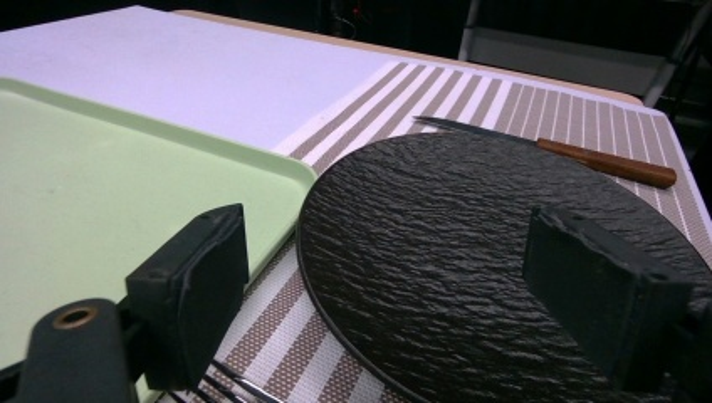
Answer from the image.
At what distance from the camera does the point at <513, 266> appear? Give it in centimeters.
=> 20 cm
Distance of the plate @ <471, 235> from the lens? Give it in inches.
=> 8 in
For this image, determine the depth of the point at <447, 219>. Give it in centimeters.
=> 22 cm
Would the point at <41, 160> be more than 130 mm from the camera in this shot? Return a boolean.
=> true
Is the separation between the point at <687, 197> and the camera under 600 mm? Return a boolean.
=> true
